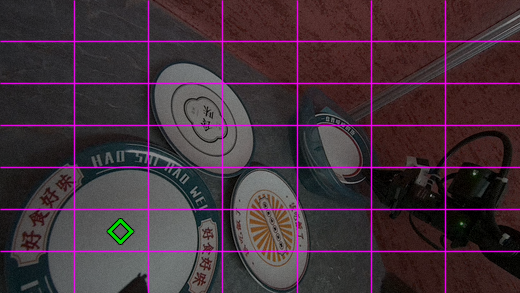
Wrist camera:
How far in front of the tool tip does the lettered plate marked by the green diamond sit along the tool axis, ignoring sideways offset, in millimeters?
110 mm

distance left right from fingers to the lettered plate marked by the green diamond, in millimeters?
Left by 135 mm

